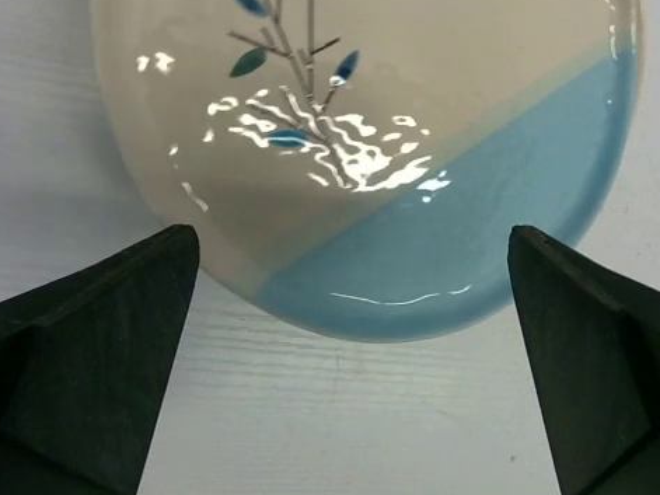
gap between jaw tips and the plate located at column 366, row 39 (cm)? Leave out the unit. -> 8.6
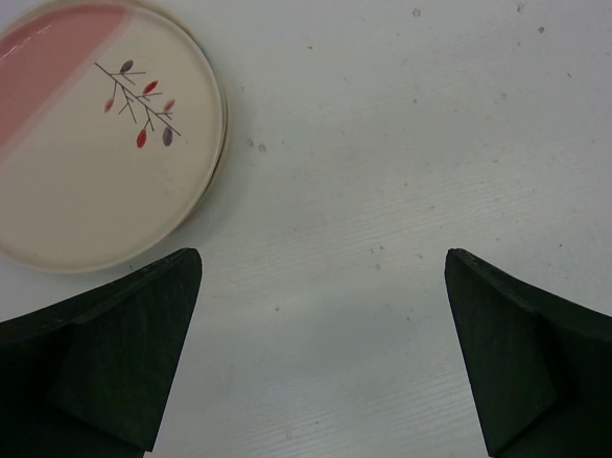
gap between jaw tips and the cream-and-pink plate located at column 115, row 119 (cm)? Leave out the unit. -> 24.1
